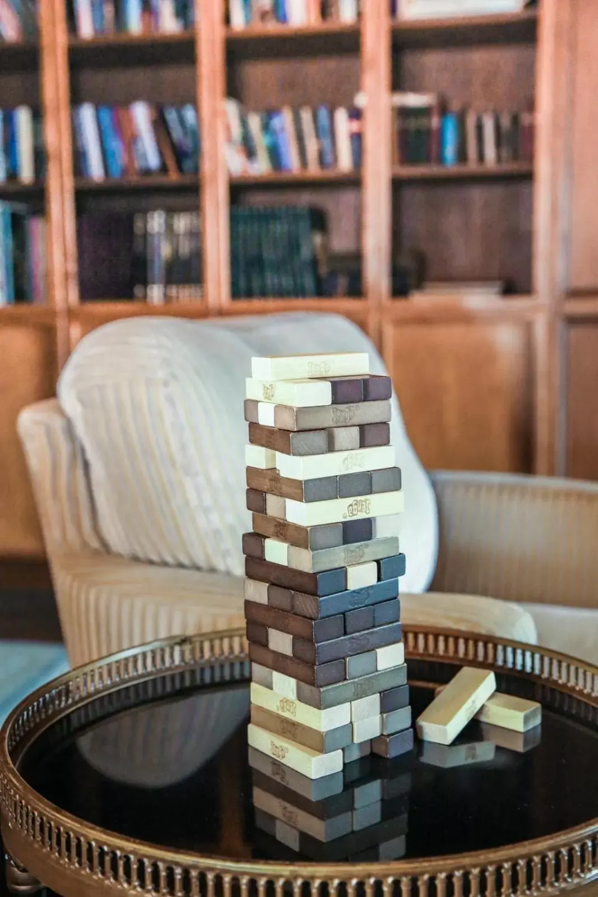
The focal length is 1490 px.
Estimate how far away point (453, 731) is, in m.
0.991
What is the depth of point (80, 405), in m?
1.373
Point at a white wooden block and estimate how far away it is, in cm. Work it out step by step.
Location: (334, 463)
Endpoints: (278, 467), (394, 457)
Size in the image = sqrt((394 - 278)^2 + (467 - 457)^2) = 116 px
Physical size: about 7.3 cm
Distance = focal length * physical size / size in the image = 1490 * 7.3 / 116 = 93.8 cm
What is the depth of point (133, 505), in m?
1.350
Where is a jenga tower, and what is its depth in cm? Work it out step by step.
Location: (322, 564)
Endpoints: (315, 356), (333, 772)
Size in the image = sqrt((333 - 315)^2 + (772 - 356)^2) = 416 px
Physical size: about 26.4 cm
Distance = focal length * physical size / size in the image = 1490 * 26.4 / 416 = 94.6 cm
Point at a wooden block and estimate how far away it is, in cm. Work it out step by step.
Location: (310, 366)
Endpoints: (251, 369), (369, 363)
Size in the image = sqrt((369 - 251)^2 + (369 - 363)^2) = 118 px
Physical size: about 7.6 cm
Distance = focal length * physical size / size in the image = 1490 * 7.6 / 118 = 96.0 cm
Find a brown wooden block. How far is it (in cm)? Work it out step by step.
Location: (345, 644)
Endpoints: (293, 655), (401, 633)
Size in the image = sqrt((401 - 293)^2 + (655 - 633)^2) = 110 px
Physical size: about 6.9 cm
Distance = focal length * physical size / size in the image = 1490 * 6.9 / 110 = 93.5 cm
